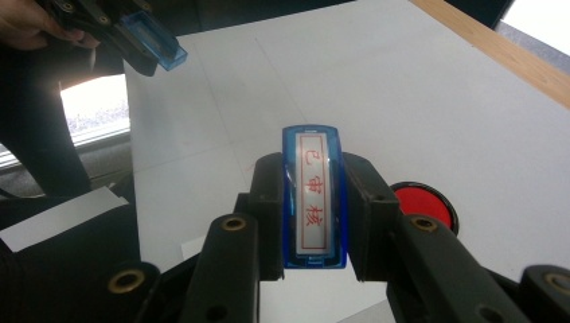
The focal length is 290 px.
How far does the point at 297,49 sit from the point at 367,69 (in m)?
0.11

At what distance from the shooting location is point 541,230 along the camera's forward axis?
0.852 ft

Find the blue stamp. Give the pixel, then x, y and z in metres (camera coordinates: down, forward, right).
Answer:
(312, 195), at (0.011, 0.091, 0.009)

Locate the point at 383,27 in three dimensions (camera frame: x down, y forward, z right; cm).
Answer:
(-21.5, 47.0, 16.1)

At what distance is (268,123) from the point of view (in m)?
0.35

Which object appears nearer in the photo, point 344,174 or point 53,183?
point 344,174

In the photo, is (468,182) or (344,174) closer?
(344,174)

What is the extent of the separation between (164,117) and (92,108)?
135.2cm

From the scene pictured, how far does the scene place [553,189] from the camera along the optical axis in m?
0.29

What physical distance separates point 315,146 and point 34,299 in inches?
10.95

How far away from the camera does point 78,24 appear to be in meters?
0.22

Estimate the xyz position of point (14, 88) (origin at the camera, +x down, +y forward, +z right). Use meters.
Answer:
(-0.082, 0.329, -0.306)

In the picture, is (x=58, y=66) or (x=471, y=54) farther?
(x=471, y=54)

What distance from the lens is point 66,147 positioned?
1.385ft

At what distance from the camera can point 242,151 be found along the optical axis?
32.3 cm

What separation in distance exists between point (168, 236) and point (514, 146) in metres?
0.37

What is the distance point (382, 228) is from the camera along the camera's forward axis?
0.247 ft

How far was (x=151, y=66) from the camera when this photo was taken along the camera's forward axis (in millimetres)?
234
